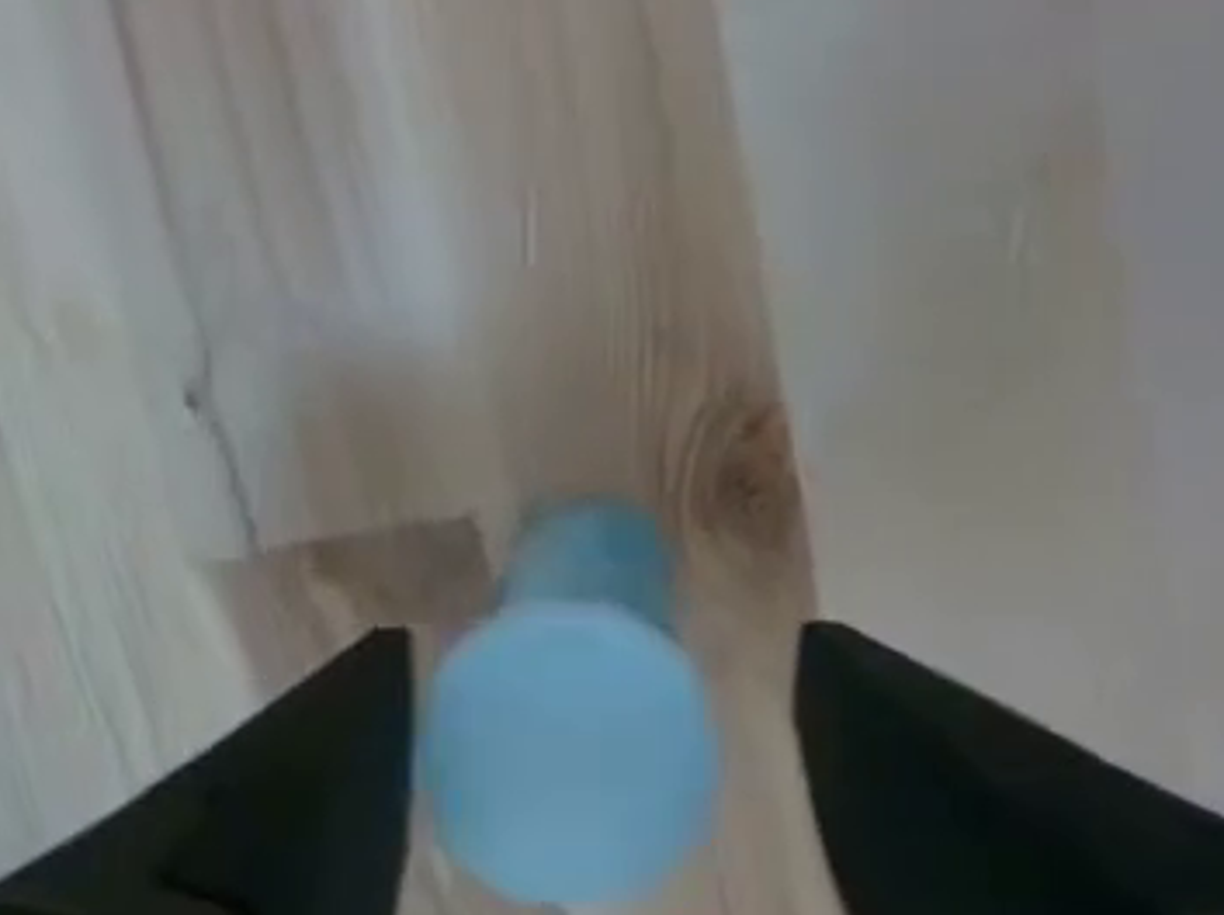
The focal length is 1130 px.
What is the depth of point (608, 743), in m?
0.09
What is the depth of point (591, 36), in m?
0.14
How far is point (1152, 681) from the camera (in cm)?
15.1
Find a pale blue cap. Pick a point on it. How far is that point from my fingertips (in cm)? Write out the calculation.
Where the fingertips would meet: pixel (604, 681), depth ≈ 11.0 cm
Pale blue cap: pixel (566, 736), depth ≈ 9.4 cm
Ahead = object depth - fingertip depth = 9.4 - 11.0 = -1.6 cm
Right of the fingertips ≈ -0.4 cm
Down from the fingertips ≈ 0.2 cm
Distance = sqrt(ahead^2 + right^2 + down^2) = sqrt((-1.6)^2 + (-0.4)^2 + 0.2^2) = 1.7 cm
